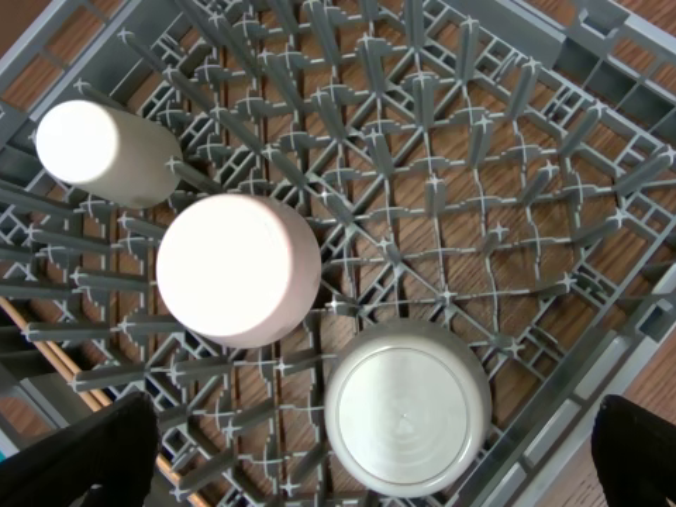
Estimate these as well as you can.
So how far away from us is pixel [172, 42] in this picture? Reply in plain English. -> The distance from the camera to pixel [172, 42] is 0.447 meters.
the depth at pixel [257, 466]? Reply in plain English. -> Relative to the camera, pixel [257, 466] sits at a depth of 0.375 meters.
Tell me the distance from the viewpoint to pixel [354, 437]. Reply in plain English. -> From the lens, pixel [354, 437] is about 0.281 meters away.
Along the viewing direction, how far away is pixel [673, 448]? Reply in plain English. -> The depth of pixel [673, 448] is 0.067 meters.
